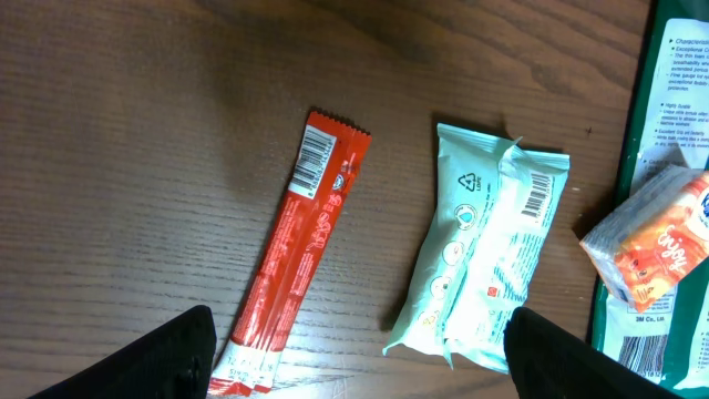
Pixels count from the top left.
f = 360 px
Depth estimate for the pale green pack at pixel (501, 182), please.
(1) 28.7 centimetres
(2) 18.1 centimetres
Answer:
2
Relative to the hand, does the pale green pack at pixel (501, 182) fall on the left or right?
(1) right
(2) left
Answer:
1
Check whether the red stick pack at pixel (336, 144) sits less than 5 centimetres away from the jaw tips.
(1) No
(2) Yes
Answer:
1
